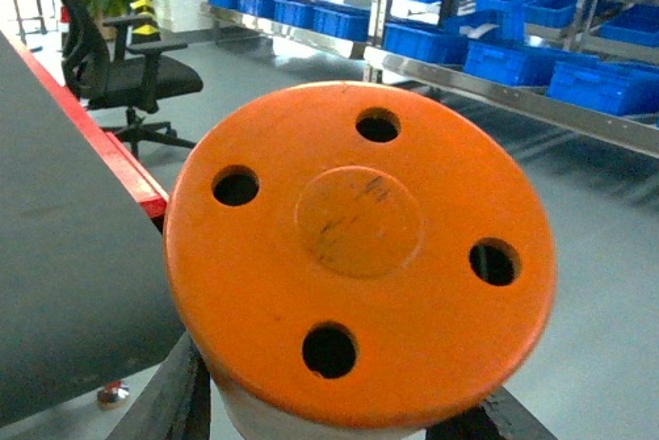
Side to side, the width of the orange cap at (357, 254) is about 0.047 m.
